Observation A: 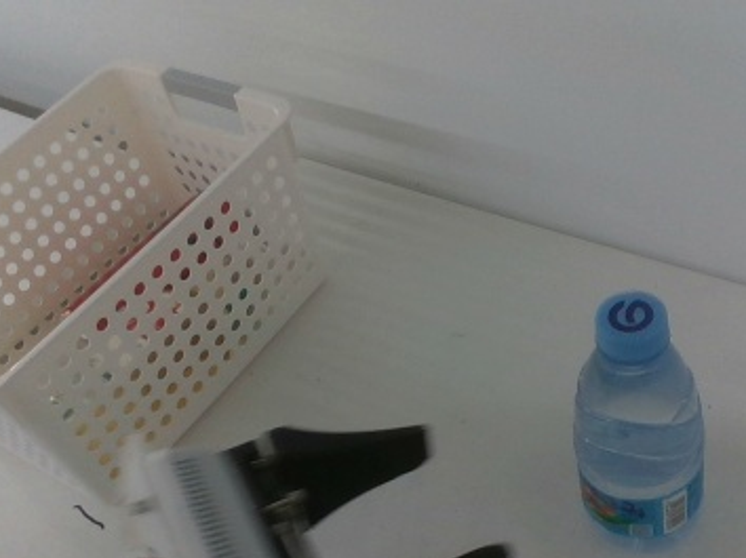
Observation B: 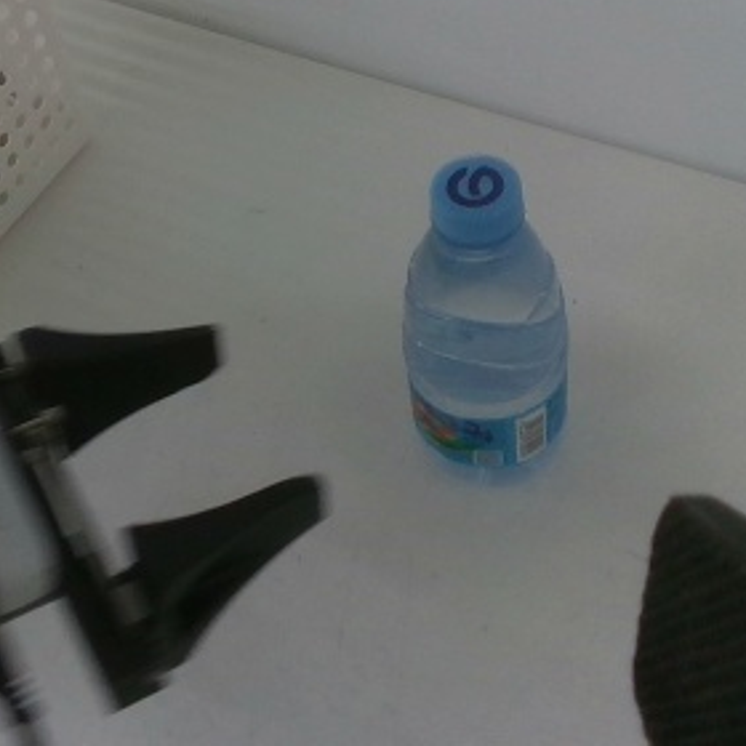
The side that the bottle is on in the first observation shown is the right.
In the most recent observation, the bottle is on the right.
